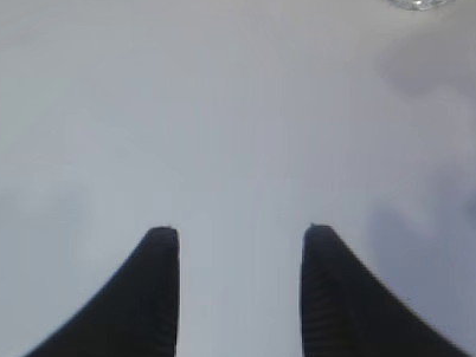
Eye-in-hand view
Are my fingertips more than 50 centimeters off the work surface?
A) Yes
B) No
B) No
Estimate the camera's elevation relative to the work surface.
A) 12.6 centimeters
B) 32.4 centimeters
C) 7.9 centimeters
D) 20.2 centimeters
B) 32.4 centimeters
